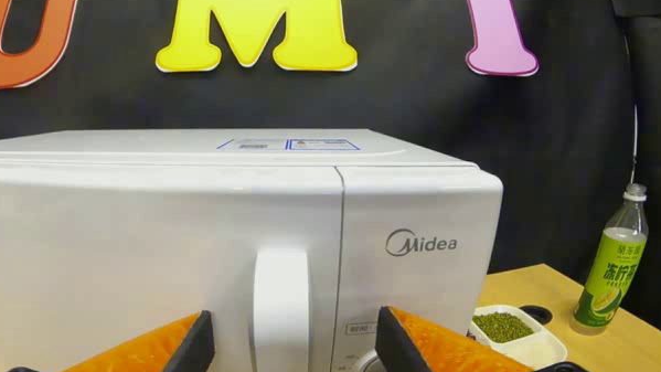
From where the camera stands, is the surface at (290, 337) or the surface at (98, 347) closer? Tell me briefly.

The surface at (290, 337).

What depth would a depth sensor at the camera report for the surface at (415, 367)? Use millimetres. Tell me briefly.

102 millimetres.

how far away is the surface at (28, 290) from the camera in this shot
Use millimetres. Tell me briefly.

Its depth is about 128 millimetres.

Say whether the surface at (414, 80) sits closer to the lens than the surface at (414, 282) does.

no

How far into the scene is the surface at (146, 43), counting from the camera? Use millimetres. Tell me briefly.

The depth is 498 millimetres.

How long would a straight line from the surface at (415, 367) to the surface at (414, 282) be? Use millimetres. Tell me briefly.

Straight line: 53 millimetres.

